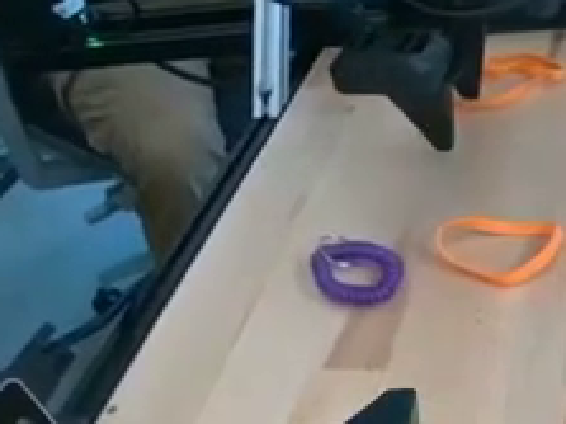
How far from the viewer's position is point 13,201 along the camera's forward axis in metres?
2.467

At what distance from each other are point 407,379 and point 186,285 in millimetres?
154

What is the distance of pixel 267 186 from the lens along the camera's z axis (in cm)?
53.3

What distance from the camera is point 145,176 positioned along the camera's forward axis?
1256 millimetres

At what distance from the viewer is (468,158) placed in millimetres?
495

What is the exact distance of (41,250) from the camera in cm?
220.9

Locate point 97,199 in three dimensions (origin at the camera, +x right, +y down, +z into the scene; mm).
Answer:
(-461, -27, 2344)

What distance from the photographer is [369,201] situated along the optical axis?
488 mm

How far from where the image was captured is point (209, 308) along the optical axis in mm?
447

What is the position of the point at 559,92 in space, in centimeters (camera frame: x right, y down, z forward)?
(18.4, -8.1, 53.2)

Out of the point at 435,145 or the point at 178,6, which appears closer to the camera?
the point at 435,145

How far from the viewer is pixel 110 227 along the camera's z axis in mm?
2201

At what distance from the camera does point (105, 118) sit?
129.4 centimetres

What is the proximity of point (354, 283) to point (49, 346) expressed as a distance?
144 millimetres

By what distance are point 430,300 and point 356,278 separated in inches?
1.84

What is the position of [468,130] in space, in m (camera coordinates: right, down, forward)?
(0.119, -0.053, 0.523)

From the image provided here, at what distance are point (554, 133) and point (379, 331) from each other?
18.9 cm

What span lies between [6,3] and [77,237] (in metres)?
1.486

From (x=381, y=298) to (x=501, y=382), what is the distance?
8.6cm
